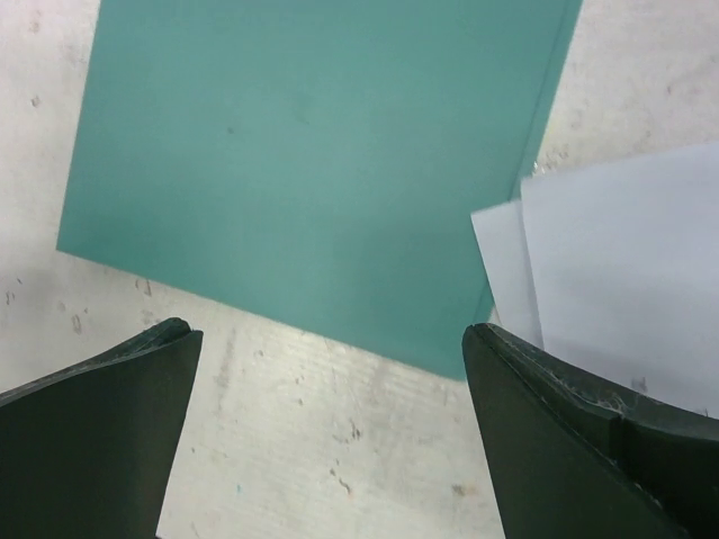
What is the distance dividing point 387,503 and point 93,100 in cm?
28.2

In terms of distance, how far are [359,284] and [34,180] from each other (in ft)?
0.75

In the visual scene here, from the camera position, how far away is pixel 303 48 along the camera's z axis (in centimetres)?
24.5

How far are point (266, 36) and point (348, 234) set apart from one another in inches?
4.44

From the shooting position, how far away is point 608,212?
0.21m

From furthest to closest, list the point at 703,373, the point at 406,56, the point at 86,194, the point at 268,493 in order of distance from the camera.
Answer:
the point at 86,194 → the point at 268,493 → the point at 406,56 → the point at 703,373

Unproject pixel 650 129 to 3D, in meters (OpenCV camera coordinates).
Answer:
(0.118, -0.057, 0.202)

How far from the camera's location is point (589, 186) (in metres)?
0.21

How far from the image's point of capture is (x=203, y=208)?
0.27 meters

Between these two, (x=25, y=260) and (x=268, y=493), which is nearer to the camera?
(x=268, y=493)

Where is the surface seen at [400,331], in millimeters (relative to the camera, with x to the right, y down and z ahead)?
(19, 30, 235)

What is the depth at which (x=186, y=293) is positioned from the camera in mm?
271

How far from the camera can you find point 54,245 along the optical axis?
30.0 cm

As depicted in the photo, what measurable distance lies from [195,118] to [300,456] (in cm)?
19.1

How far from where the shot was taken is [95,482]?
8.5cm

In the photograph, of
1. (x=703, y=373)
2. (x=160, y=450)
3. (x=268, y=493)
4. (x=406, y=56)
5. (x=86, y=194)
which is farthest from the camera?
(x=86, y=194)

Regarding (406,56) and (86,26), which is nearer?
(406,56)

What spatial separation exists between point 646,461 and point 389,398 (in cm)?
18.0

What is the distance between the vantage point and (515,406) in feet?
0.36

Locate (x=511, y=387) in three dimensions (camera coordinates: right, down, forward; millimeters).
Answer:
(34, 27, 112)

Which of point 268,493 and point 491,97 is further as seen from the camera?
point 268,493

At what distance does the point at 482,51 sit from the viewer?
0.22m

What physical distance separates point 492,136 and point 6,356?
33.6 cm
